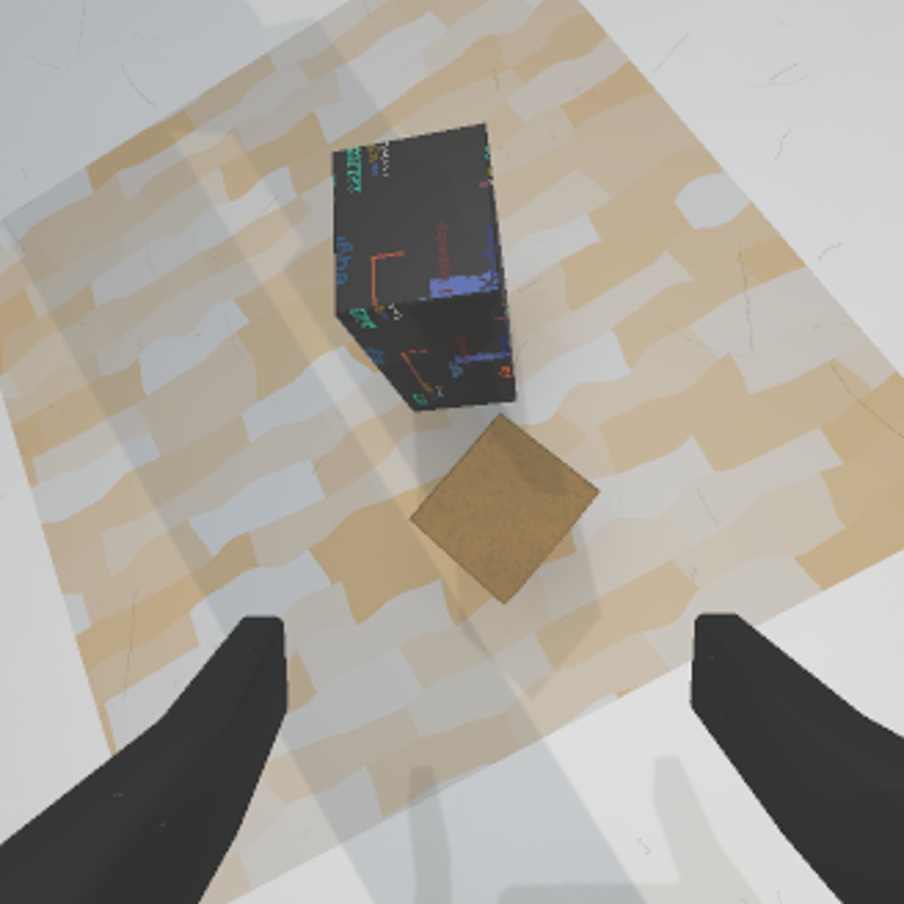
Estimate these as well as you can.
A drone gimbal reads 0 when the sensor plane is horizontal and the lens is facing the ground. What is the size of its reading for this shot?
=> 14 degrees
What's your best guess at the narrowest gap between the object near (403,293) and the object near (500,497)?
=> 3 cm
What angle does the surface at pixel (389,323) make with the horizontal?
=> 90 degrees
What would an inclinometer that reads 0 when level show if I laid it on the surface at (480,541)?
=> 0 degrees
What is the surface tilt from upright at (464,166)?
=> 90 degrees
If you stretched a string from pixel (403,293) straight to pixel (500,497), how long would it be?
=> 6 cm
